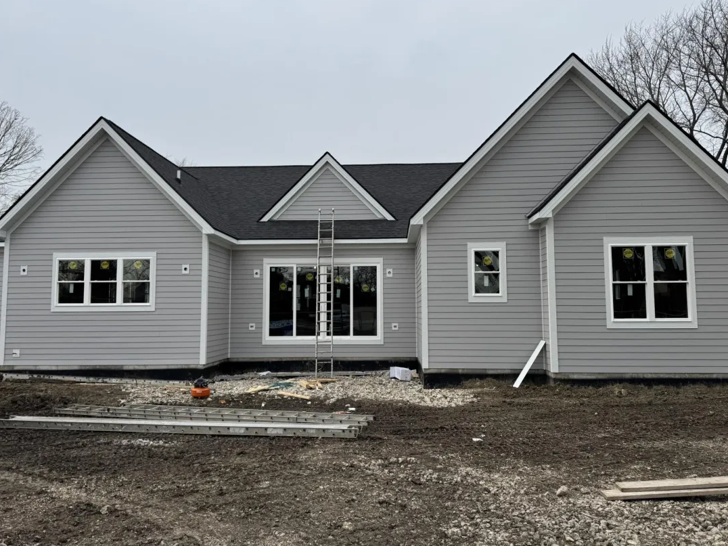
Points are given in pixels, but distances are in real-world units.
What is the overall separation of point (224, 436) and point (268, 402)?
232 cm

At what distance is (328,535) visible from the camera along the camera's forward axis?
13.1 feet

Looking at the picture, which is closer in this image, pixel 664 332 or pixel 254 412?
pixel 254 412

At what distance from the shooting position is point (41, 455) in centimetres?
628

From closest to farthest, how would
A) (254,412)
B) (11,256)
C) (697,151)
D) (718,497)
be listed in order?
(718,497) < (254,412) < (697,151) < (11,256)

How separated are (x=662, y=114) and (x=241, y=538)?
10.4 m

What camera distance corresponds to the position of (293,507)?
4.57 metres

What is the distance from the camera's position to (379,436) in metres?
7.01

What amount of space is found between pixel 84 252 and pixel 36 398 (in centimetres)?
387

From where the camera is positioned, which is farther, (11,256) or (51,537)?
(11,256)

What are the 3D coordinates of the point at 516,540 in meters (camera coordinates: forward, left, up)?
(3.88, -1.23, -2.16)

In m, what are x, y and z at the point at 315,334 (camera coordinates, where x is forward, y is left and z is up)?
(13.27, 1.34, -1.70)

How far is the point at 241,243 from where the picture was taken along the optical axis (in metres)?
13.2

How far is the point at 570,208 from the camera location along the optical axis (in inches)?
397

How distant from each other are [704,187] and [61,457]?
12.2m

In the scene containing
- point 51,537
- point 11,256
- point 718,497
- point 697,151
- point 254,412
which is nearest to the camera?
point 51,537

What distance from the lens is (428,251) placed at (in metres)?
10.9

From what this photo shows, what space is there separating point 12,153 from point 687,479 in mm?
41489

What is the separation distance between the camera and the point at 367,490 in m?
4.96

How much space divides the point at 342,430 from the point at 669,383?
23.6 feet

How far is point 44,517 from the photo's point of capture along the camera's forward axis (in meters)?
4.36

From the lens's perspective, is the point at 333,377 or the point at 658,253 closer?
the point at 658,253

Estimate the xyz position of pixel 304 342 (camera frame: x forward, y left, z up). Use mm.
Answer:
(13296, 1665, -1933)
